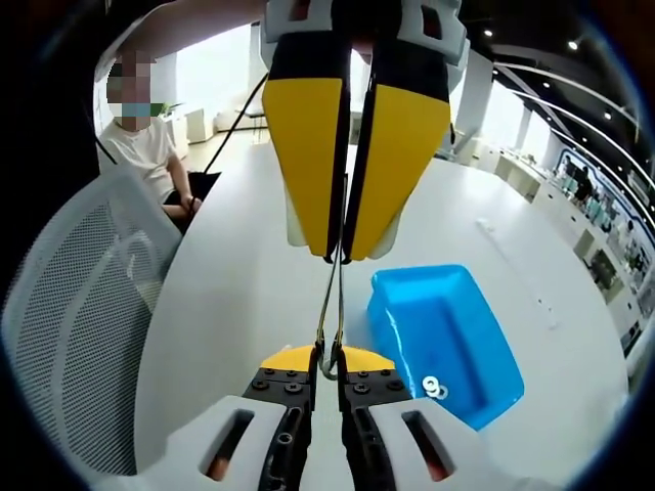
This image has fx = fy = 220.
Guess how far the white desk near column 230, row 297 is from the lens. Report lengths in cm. 21.9 centimetres.
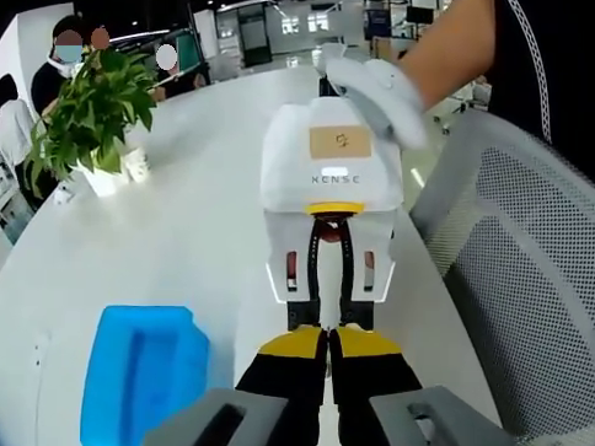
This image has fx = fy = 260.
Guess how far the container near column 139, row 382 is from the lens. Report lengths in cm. 19.7 centimetres.
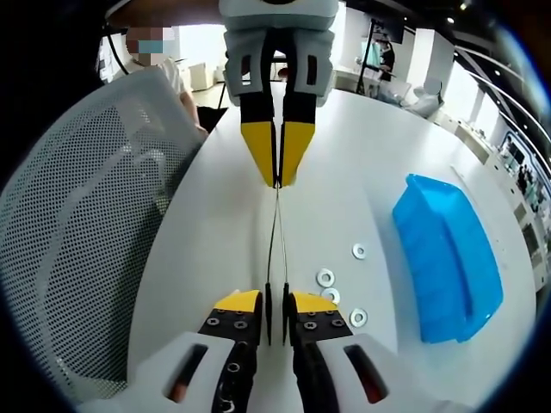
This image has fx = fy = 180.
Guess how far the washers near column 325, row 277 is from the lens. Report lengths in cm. 13.6 centimetres.
